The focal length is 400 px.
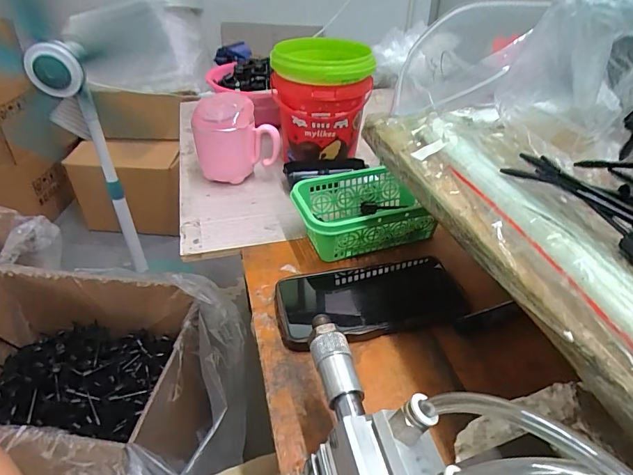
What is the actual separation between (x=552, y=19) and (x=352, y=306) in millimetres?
311

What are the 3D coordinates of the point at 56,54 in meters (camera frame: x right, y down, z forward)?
(-0.533, -0.375, 0.830)

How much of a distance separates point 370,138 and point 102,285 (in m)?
0.644

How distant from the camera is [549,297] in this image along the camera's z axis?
189 millimetres

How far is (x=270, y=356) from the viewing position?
0.328 m

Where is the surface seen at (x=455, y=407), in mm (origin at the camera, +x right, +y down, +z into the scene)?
(59, 72, 171)

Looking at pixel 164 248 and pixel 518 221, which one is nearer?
pixel 518 221

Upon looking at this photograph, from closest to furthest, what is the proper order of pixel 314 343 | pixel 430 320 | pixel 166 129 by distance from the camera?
1. pixel 314 343
2. pixel 430 320
3. pixel 166 129

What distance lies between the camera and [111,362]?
78.1cm

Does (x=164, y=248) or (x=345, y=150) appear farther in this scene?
(x=164, y=248)

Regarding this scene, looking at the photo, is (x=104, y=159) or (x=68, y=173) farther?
(x=68, y=173)

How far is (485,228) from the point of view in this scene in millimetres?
233

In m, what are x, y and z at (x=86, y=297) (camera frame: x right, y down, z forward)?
(-0.460, 0.121, 0.810)

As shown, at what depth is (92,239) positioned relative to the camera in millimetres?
1623

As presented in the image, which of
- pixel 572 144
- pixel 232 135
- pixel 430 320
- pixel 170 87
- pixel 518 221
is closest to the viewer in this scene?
pixel 518 221

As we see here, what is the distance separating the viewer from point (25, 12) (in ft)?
2.679

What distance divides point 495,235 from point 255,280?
240 mm

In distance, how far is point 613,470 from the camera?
0.468 feet

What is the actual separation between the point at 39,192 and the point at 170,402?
1423mm

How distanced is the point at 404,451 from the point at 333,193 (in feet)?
1.036

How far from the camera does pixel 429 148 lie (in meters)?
0.307

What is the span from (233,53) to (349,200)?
0.512 m

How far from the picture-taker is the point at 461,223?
0.810 feet
